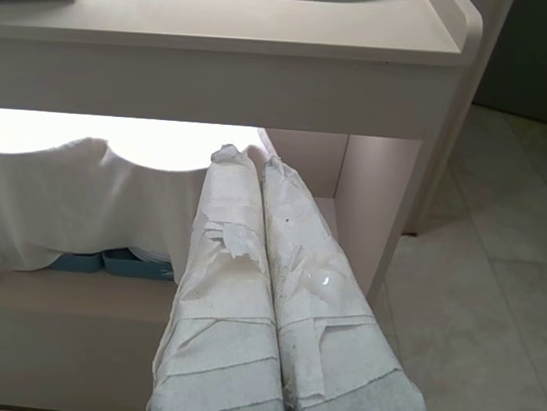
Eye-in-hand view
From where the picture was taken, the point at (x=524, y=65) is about 2.04 m away.
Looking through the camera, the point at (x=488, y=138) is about 1.98 m away.
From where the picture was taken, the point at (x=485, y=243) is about 1.61 m away.
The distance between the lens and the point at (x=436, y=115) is 0.56 m.
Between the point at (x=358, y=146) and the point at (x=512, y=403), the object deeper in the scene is the point at (x=512, y=403).
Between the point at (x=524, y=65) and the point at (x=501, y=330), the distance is 1.12 m.
